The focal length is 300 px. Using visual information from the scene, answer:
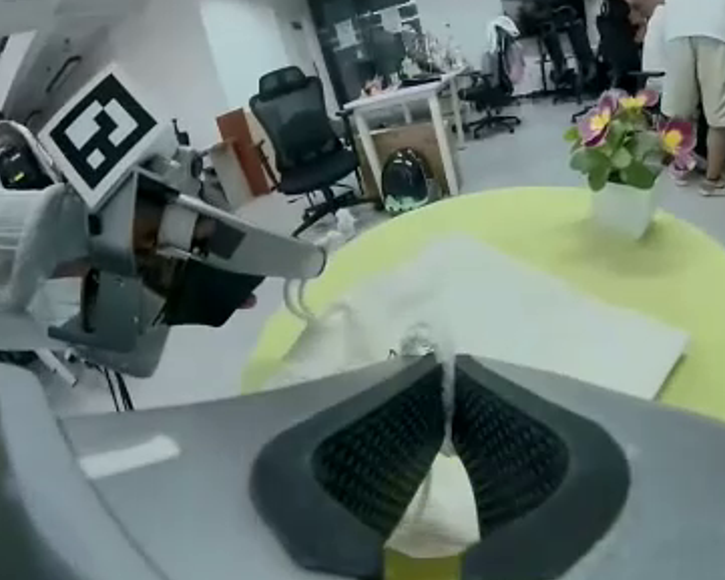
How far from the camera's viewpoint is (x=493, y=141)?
8.234 feet

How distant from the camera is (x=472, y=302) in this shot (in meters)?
0.264

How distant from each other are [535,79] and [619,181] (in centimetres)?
500.7

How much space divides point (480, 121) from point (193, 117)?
331.0cm

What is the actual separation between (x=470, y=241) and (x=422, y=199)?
1.506m

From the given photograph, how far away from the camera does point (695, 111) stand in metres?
0.741

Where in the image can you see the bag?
(501, 310)

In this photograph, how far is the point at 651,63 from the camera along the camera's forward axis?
0.920 metres

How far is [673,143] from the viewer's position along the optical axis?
145 mm

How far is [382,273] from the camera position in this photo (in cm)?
35.6

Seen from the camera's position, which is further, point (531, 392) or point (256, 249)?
point (256, 249)

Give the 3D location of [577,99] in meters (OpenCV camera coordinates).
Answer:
(2.771, -2.453, 2.801)

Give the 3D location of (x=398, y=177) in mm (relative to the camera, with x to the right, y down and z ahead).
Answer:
(194, -654, 1703)

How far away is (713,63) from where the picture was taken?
48.6 centimetres

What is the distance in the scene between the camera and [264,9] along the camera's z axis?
2.994m

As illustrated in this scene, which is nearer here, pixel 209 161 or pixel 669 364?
pixel 669 364

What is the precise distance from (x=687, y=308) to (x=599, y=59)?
315.6 centimetres

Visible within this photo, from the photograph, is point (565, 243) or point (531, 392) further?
point (565, 243)
